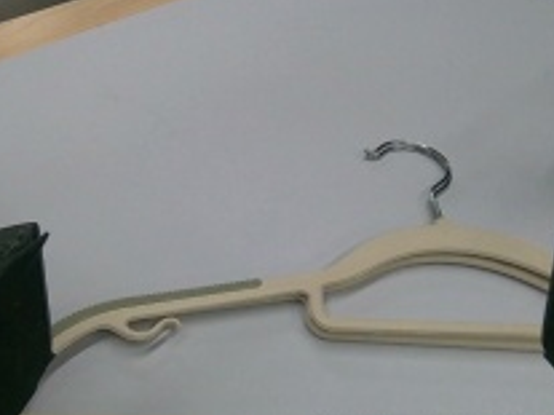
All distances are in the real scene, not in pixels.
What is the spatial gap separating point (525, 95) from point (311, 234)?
23.0cm

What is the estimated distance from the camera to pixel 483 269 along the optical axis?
31.4 centimetres

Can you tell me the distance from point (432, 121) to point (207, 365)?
244mm

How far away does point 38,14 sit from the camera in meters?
0.520

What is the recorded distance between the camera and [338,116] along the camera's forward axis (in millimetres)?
407

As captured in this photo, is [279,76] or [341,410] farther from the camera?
[279,76]

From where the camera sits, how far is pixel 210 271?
0.296 metres

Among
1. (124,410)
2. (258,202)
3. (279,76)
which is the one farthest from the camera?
(279,76)

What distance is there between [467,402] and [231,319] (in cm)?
11.0

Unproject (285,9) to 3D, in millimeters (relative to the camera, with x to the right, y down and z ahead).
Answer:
(6, -176, 521)

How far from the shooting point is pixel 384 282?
0.301 m

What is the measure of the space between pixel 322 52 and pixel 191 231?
224mm

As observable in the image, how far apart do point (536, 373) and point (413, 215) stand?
0.107 meters

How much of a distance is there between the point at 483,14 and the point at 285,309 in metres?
0.387

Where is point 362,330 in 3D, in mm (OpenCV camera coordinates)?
(40, 58, 275)

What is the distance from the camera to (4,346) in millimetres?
77

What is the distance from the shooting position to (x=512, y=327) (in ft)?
0.931

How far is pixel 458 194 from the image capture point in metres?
0.358

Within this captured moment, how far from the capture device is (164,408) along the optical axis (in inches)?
9.45

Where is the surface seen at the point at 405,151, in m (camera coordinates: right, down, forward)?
(0.082, -0.036, 0.385)

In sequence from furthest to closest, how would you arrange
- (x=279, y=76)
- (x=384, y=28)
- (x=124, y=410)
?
(x=384, y=28) → (x=279, y=76) → (x=124, y=410)

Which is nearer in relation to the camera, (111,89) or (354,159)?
(354,159)

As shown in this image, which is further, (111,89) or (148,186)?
(111,89)
